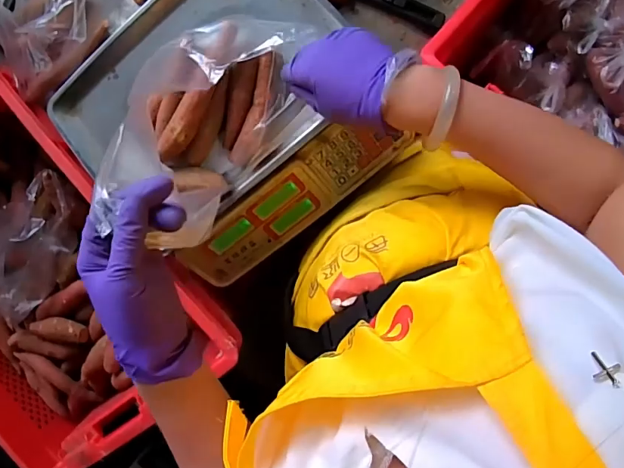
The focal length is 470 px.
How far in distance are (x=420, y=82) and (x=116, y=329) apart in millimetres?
287

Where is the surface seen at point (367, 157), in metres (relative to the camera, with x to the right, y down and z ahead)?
(0.069, -0.092, 0.562)

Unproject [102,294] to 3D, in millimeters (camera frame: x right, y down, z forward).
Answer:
(-143, 44, 298)

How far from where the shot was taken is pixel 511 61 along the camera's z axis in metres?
0.626

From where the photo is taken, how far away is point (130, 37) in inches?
19.25

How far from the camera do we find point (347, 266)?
1.301 feet

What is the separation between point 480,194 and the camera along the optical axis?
0.415 metres

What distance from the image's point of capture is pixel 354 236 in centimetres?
42.9

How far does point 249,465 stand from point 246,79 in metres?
0.388

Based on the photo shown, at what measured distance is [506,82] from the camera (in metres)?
0.649

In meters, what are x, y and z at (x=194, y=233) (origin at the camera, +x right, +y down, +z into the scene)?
(-0.089, 0.000, 0.346)

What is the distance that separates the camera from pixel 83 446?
0.569 meters

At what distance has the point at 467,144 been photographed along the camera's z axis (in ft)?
1.119

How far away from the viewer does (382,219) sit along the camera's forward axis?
43.2 cm
